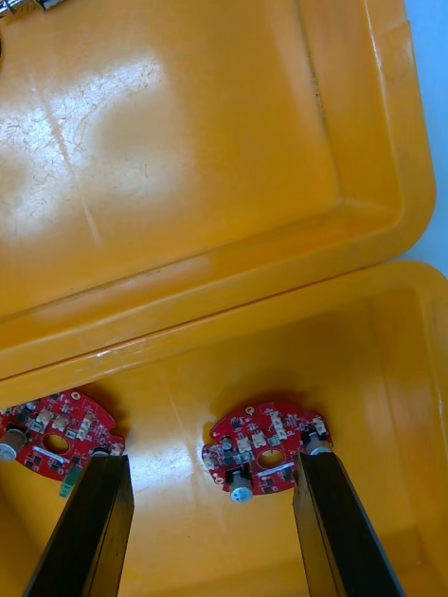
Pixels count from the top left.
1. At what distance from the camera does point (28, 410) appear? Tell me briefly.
Seen from the camera, point (28, 410) lies at a depth of 0.252m.
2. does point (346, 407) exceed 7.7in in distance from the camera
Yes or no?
Yes
